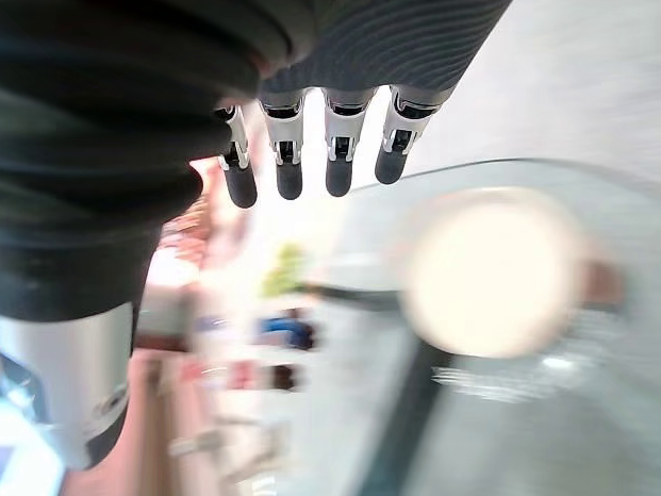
* **camera-nearest of the point at [307, 345] and the point at [391, 18]:** the point at [391, 18]
* **the point at [486, 240] distance from the point at [335, 163]:** 29.8 centimetres
* **the point at [296, 86] or the point at [419, 112] in front:** the point at [296, 86]
* **the point at [335, 163] vs the point at [207, 126] farther:** the point at [335, 163]
* **camera depth of the point at [486, 240]:** 40.2 centimetres
* **distance from the point at [296, 86] to the point at [207, 126]:** 4.7 centimetres
* **the point at [307, 345] distance from the point at [419, 112]:** 58.0 centimetres
